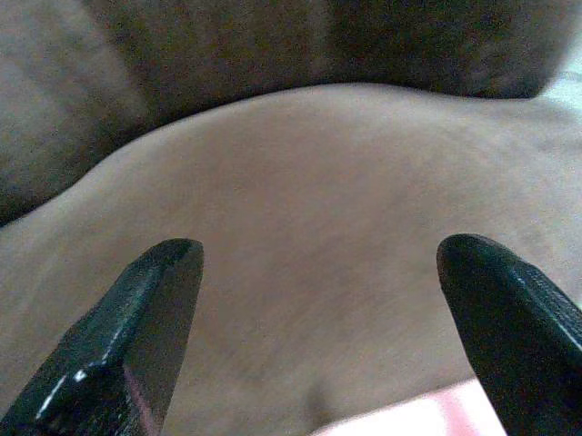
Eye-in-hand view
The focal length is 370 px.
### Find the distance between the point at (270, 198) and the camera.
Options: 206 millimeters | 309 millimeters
309 millimeters

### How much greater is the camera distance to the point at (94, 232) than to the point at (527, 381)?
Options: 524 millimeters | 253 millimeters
253 millimeters

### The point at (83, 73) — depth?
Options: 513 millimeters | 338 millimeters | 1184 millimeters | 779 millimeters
513 millimeters

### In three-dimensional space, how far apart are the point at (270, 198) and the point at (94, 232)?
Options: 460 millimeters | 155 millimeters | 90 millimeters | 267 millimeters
155 millimeters

